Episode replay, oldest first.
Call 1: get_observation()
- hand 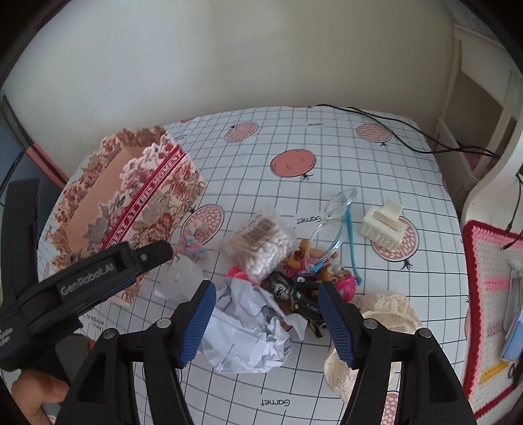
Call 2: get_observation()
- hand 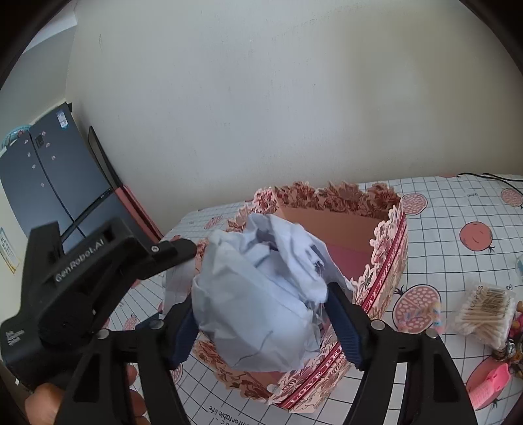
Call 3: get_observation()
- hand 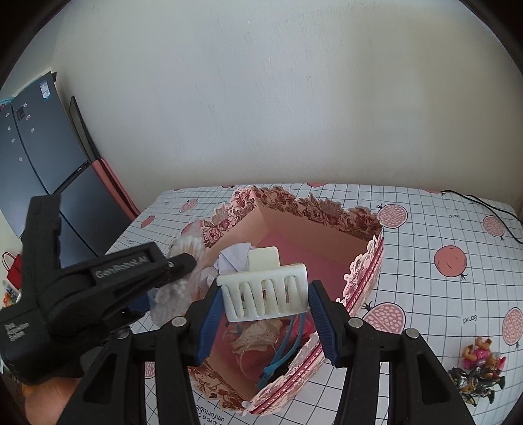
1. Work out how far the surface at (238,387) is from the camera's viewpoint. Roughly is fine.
~17 cm
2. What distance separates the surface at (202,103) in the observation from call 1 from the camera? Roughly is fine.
~46 cm
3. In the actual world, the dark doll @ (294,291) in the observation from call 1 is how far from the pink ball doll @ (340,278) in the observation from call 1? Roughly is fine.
~4 cm
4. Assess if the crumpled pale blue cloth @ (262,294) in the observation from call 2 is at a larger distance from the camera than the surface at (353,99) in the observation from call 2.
No
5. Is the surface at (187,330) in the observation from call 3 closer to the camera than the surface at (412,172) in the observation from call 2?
Yes
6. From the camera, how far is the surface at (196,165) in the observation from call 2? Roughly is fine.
~77 cm
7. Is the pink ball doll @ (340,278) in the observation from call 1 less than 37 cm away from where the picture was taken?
Yes
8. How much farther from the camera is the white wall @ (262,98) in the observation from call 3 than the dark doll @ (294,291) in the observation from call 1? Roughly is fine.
25 cm
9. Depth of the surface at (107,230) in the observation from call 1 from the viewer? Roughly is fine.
~18 cm
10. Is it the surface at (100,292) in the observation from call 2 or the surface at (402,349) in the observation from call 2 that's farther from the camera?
The surface at (100,292) in the observation from call 2
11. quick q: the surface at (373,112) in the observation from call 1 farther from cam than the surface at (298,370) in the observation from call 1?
Yes
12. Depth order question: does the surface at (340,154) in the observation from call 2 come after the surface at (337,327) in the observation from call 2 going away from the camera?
Yes
